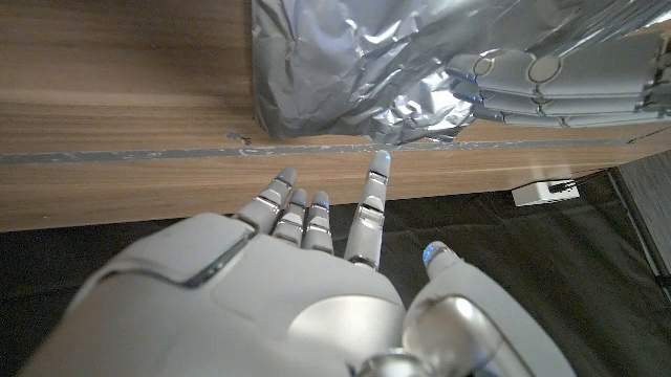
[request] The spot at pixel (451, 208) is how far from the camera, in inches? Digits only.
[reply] 24.3
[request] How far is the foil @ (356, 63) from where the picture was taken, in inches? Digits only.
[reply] 5.2
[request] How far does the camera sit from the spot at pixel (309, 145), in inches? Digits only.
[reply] 9.8
